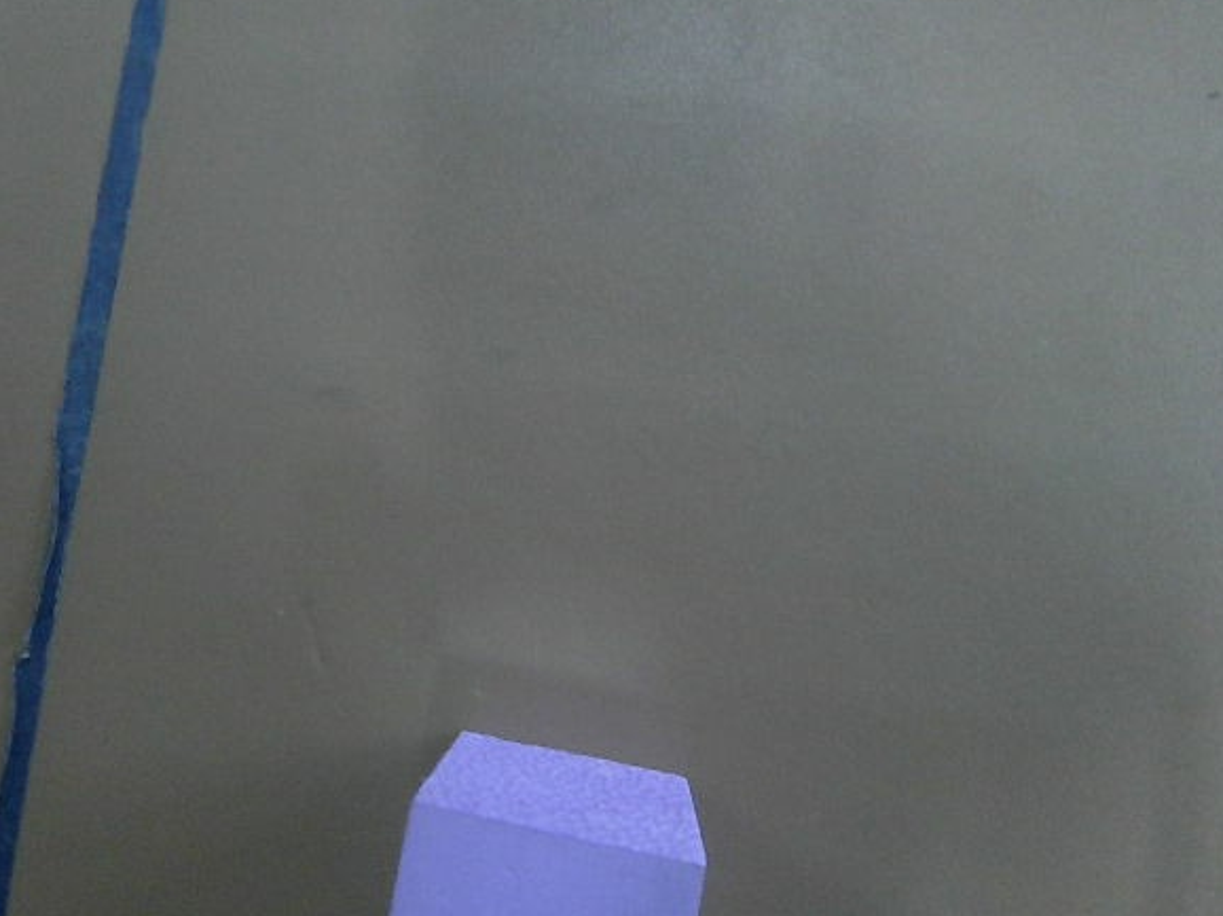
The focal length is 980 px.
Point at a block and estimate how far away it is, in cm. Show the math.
Pixel: (532, 838)
Edge pixels: (407, 832), (699, 832)
Apparent span = 699 - 407 = 292 px
True span ≈ 6.2 cm
Distance from the camera = focal length × true span / apparent span = 980 × 6.2 / 292 = 20.8 cm
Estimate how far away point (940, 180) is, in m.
0.26
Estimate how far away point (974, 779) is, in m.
0.25
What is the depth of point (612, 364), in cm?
26.3
